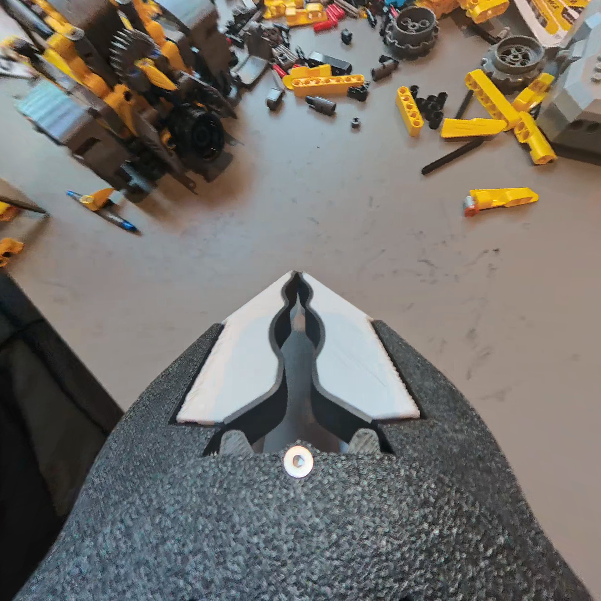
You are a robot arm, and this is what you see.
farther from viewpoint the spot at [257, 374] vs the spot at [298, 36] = The spot at [298, 36].
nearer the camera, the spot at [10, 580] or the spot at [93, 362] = The spot at [93, 362].
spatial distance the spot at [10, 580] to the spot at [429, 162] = 543 millimeters.
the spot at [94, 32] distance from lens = 136 millimeters.
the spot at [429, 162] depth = 177 millimeters.
